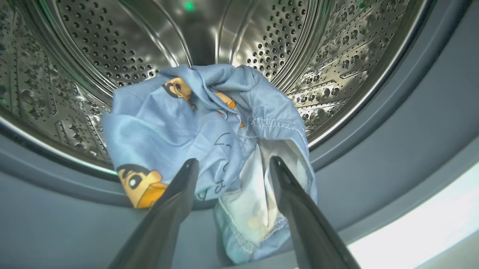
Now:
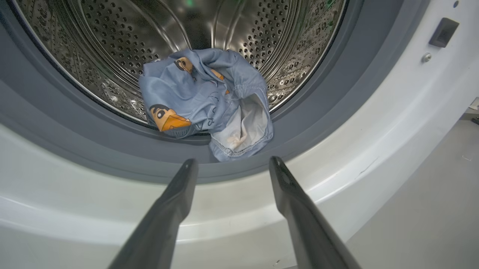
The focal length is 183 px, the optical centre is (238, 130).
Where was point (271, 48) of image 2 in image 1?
[284, 59]
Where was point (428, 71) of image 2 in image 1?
out of view
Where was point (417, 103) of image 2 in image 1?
out of view
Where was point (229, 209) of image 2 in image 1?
out of view
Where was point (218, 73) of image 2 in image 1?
[228, 98]
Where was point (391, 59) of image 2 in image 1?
out of view
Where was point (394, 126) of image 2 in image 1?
out of view
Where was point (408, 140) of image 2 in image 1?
out of view
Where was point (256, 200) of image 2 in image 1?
out of view
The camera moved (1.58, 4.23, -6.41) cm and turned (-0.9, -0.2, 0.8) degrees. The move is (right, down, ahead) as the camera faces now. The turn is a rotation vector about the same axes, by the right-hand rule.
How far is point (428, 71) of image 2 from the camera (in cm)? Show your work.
Match in image 1: out of view, so can't triangulate
Depth ≈ 16.3 cm
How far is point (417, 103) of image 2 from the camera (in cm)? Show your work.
Match in image 1: out of view, so can't triangulate
Depth ≈ 17.8 cm
